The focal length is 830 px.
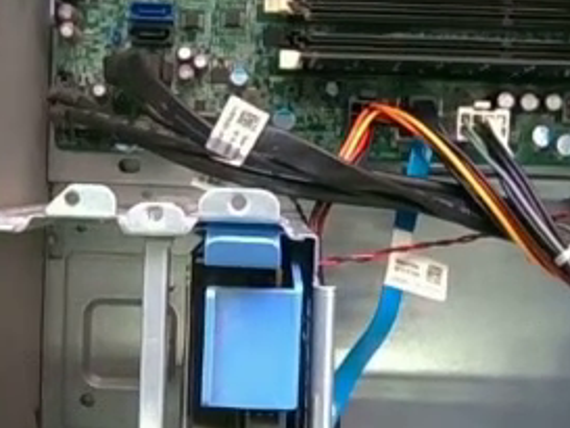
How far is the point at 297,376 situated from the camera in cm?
18.2

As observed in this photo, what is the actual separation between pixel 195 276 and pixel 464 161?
0.407 feet

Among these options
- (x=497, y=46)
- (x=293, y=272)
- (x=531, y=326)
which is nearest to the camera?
(x=293, y=272)

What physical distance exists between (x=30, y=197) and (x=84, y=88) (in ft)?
0.159

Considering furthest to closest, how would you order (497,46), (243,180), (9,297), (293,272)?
(497,46), (9,297), (243,180), (293,272)

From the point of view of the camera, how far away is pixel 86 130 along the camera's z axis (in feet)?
1.008

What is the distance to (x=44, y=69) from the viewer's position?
30.6 centimetres

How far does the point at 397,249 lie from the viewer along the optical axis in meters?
0.282

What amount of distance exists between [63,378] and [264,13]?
0.165 m

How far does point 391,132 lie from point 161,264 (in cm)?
14.7

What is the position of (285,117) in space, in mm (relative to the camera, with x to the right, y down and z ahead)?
(0, -37, 316)

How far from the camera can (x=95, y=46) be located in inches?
12.30

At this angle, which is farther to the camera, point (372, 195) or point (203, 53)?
point (203, 53)

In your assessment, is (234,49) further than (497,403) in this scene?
No

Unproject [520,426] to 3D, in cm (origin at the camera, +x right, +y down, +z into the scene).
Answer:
(9.6, 8.7, 34.5)

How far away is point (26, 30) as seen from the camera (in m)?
0.279

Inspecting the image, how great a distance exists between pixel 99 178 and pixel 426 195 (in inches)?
5.15

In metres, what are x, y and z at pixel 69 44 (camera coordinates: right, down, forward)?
(-0.083, -0.065, 0.312)

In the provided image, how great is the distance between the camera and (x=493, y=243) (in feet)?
1.124

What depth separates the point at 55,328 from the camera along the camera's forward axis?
0.331 m

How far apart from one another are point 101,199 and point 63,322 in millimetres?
169

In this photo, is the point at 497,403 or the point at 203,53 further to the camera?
the point at 497,403

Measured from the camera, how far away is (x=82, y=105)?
29.4 cm
